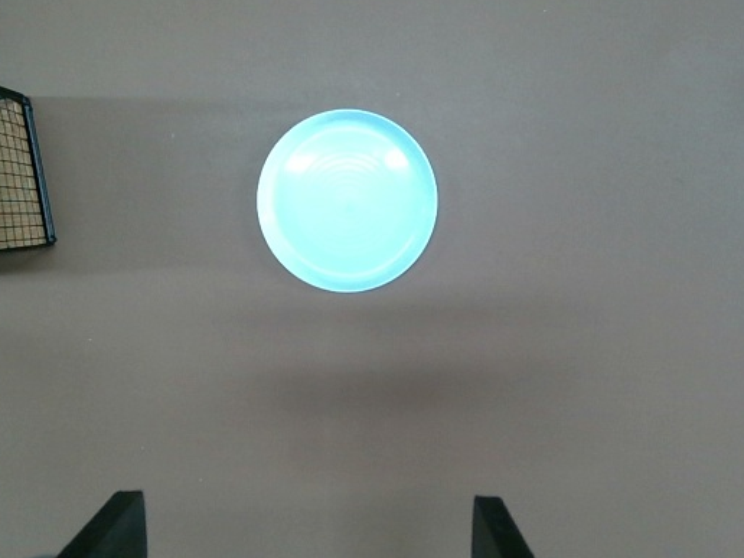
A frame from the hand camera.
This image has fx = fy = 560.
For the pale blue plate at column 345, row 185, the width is 187mm.
